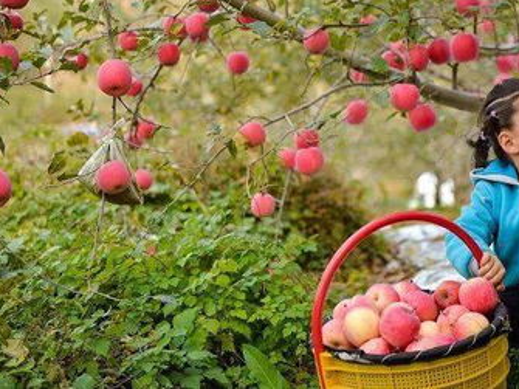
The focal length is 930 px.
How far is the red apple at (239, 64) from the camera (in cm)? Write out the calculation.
Edges: (225, 62), (250, 62)
Physical span ≈ 8.9 cm
Span in pixels = 250 - 225 = 25 px
Depth = focal length · physical span / span in pixels = 930 · 8.9 / 25 = 331.1 cm
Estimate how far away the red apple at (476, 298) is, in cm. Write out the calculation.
Edges: (458, 296), (498, 296)
Physical span ≈ 10.0 cm
Span in pixels = 498 - 458 = 40 px
Depth = focal length · physical span / span in pixels = 930 · 10.0 / 40 = 232.5 cm
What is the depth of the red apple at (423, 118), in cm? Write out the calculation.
Edges: (406, 117), (437, 117)
Physical span ≈ 10.3 cm
Span in pixels = 437 - 406 = 31 px
Depth = focal length · physical span / span in pixels = 930 · 10.3 / 31 = 309.0 cm
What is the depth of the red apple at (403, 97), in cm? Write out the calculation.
Edges: (389, 97), (420, 97)
Physical span ≈ 10.0 cm
Span in pixels = 420 - 389 = 31 px
Depth = focal length · physical span / span in pixels = 930 · 10.0 / 31 = 300.0 cm
